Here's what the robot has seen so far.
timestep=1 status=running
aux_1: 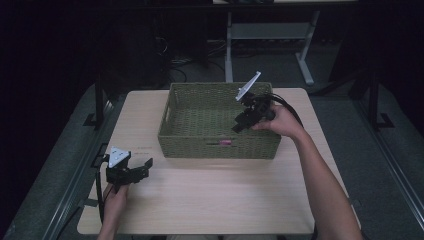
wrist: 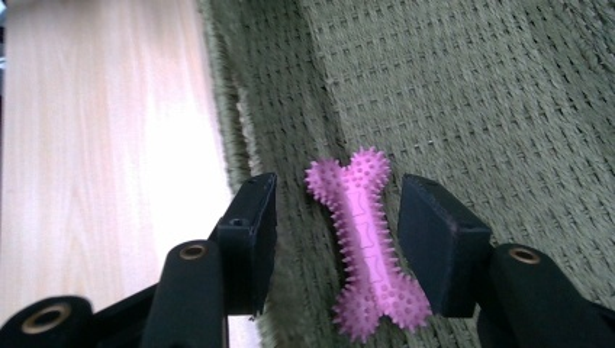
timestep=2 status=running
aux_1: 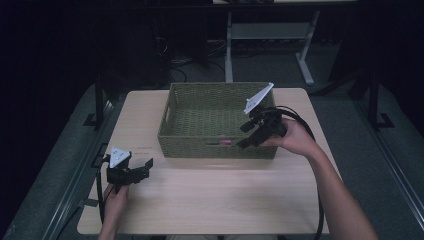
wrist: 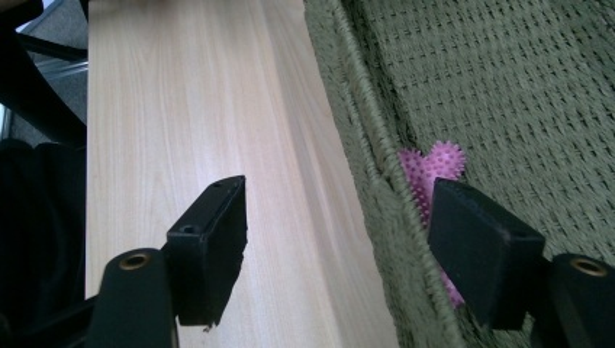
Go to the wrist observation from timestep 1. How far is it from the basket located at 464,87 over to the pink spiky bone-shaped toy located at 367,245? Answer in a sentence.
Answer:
Measured in 3D, the distance from the basket located at 464,87 to the pink spiky bone-shaped toy located at 367,245 is 15.0 cm.
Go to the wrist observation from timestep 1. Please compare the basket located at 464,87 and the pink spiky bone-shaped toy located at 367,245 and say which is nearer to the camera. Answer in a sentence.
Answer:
Comparing the basket located at 464,87 with the pink spiky bone-shaped toy located at 367,245, the nearer to the camera is the pink spiky bone-shaped toy.
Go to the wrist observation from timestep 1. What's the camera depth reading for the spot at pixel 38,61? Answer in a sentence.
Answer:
Seen from the camera, the spot at pixel 38,61 lies at a depth of 31.8 cm.
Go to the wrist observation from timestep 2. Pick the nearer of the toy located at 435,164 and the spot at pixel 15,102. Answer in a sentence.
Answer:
Between the spot at pixel 15,102 and the toy located at 435,164, the nearer to the camera turns out to be the toy located at 435,164.
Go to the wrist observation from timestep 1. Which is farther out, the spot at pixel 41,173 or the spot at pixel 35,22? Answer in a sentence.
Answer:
Given the spot at pixel 41,173 and the spot at pixel 35,22, the farther one from the lens is the spot at pixel 35,22.
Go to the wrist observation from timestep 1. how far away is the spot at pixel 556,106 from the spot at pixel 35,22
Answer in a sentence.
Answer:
The estimated distance from the spot at pixel 556,106 to the spot at pixel 35,22 is 49.6 cm.
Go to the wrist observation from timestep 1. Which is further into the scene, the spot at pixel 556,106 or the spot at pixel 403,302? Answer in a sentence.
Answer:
Depth comparison of the spot at pixel 556,106 and the spot at pixel 403,302: the farther is the spot at pixel 556,106.
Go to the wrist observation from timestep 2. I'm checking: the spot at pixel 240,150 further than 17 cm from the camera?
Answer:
Yep
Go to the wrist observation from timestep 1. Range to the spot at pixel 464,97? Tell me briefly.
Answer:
The spot at pixel 464,97 sits 24.4 cm from the camera.
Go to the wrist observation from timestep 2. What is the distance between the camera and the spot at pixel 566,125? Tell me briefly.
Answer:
The depth of the spot at pixel 566,125 is 26.1 cm.
